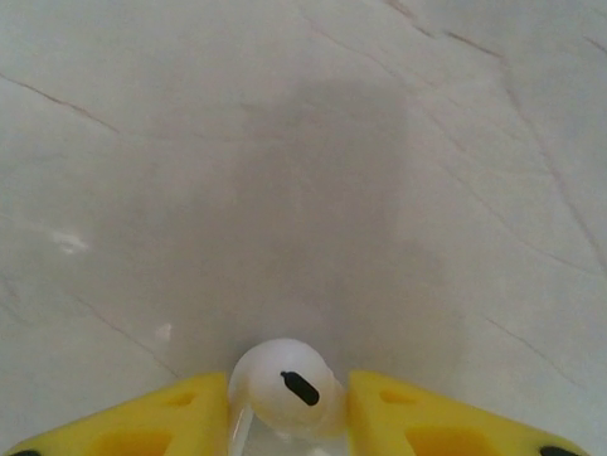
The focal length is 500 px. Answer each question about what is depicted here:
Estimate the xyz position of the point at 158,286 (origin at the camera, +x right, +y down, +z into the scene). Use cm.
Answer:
(-2.9, 1.2, 9.7)

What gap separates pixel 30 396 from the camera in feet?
0.336

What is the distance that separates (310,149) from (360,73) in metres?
0.016

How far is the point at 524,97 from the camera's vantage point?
88 millimetres

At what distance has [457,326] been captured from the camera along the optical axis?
9.6 cm

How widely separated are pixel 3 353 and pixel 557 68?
0.397 feet

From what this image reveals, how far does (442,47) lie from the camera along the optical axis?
0.087m

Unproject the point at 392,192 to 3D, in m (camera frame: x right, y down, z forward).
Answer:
(0.016, -0.007, 0.092)

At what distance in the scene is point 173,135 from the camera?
9.1 cm

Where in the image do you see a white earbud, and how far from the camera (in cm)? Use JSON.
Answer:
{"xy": [282, 383], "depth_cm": 8.8}

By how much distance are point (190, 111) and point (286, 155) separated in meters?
0.020

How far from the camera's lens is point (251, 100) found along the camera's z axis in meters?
0.090

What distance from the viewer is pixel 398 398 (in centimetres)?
8.1

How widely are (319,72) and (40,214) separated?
61mm

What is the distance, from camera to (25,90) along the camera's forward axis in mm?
91
